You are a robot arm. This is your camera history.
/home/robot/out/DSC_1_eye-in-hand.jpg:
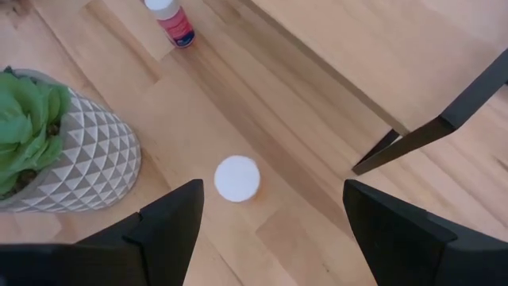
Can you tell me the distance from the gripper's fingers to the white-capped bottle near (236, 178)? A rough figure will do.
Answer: 14 cm
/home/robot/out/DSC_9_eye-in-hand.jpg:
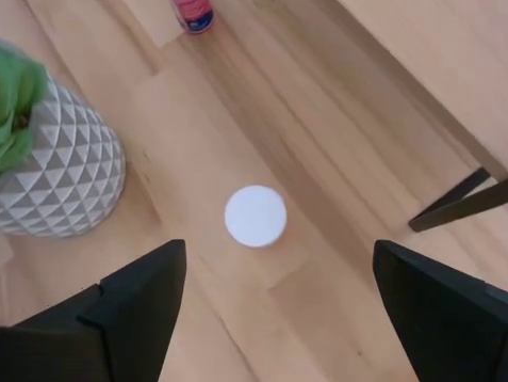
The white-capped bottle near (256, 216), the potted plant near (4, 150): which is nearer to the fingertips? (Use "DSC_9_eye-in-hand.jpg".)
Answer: The white-capped bottle
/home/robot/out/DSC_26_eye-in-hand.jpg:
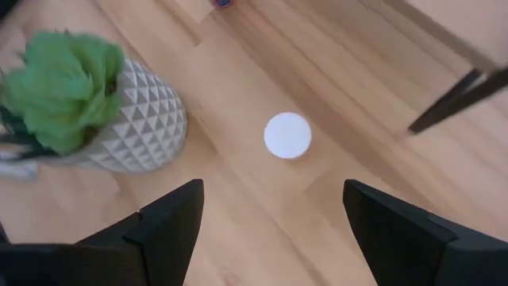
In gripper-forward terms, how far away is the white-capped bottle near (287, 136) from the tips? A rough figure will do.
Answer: 14 cm
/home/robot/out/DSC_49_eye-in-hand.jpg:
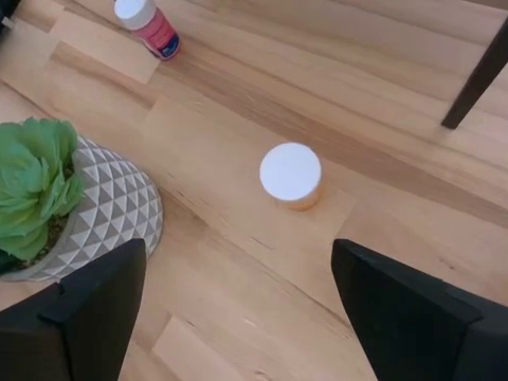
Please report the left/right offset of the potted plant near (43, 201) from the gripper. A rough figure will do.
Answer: Left: 12 cm
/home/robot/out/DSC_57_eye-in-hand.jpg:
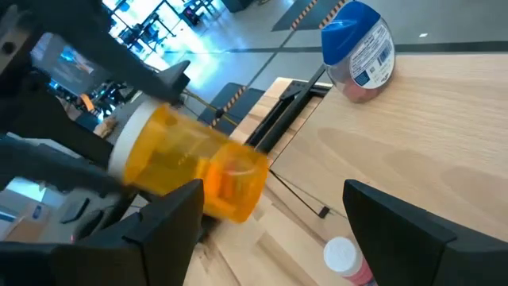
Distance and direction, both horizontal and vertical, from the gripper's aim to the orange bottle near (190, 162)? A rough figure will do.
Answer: Left: 4 cm, up: 0 cm
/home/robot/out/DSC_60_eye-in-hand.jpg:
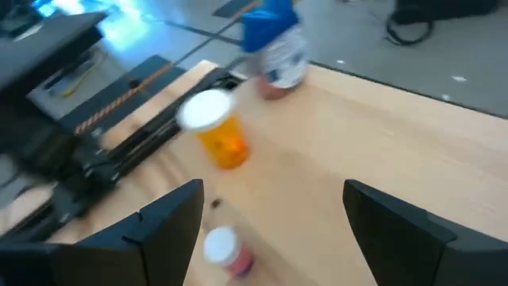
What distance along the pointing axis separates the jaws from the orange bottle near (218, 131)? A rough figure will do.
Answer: 12 cm
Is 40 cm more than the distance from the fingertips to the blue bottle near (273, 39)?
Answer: Yes
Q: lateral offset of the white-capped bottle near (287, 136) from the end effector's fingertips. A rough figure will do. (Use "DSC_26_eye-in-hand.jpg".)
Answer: Right: 2 cm
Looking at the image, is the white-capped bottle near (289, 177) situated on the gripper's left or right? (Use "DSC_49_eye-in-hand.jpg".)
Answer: Right
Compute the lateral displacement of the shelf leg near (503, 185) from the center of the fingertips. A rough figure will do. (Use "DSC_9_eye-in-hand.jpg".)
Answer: Right: 11 cm
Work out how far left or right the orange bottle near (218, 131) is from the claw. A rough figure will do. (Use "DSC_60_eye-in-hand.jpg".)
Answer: Left: 4 cm
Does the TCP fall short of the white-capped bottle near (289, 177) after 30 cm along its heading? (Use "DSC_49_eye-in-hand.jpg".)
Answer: No
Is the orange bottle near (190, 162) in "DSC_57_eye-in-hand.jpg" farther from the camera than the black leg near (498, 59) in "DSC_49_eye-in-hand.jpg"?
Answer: No
